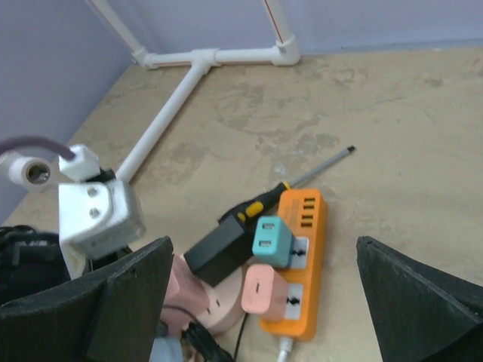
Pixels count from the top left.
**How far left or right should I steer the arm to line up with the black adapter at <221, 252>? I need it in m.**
0.046 meters to the left

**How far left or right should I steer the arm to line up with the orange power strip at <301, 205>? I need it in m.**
0.039 meters to the right

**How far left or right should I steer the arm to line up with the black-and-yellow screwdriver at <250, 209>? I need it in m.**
0.020 meters to the left

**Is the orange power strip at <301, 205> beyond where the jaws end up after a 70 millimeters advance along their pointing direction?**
yes

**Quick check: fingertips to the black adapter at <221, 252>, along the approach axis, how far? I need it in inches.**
3.8 inches

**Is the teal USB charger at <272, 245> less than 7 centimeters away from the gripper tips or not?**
no

